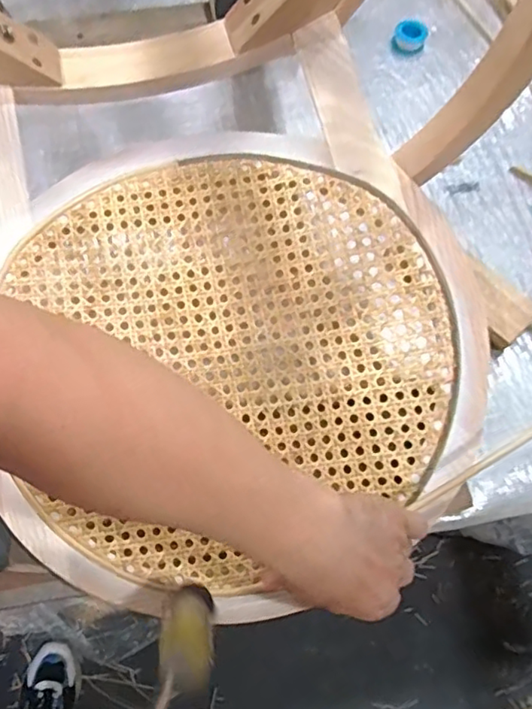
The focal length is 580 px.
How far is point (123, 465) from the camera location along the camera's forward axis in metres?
0.25

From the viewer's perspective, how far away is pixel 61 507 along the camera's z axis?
45.6 cm

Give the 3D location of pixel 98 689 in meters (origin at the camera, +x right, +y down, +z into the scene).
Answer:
(-0.344, 0.691, 1.084)

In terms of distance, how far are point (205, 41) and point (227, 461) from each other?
1.625 feet

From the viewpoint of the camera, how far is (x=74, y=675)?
108.0cm

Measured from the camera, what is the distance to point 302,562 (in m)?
0.34

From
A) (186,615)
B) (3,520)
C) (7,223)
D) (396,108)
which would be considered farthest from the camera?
(396,108)

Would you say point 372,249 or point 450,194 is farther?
point 450,194

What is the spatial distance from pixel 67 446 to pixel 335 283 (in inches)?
13.98

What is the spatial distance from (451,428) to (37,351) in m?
0.38

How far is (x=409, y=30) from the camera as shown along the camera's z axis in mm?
836

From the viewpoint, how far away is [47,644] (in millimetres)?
1098

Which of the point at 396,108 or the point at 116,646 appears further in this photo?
the point at 116,646

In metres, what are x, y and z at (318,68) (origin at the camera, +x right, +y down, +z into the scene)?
(0.046, -0.268, 0.603)

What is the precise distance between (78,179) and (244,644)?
105.8cm

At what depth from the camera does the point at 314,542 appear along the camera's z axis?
34.0 centimetres

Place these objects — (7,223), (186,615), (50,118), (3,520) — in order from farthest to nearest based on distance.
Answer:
(50,118)
(7,223)
(3,520)
(186,615)

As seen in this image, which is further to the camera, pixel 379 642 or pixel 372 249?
pixel 379 642

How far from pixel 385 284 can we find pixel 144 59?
337 millimetres

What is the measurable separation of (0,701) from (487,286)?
1132mm

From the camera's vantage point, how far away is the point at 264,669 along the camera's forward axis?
1192 mm

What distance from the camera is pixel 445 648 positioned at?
1.22m

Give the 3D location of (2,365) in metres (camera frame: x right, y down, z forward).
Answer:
(-0.098, 0.005, 0.207)
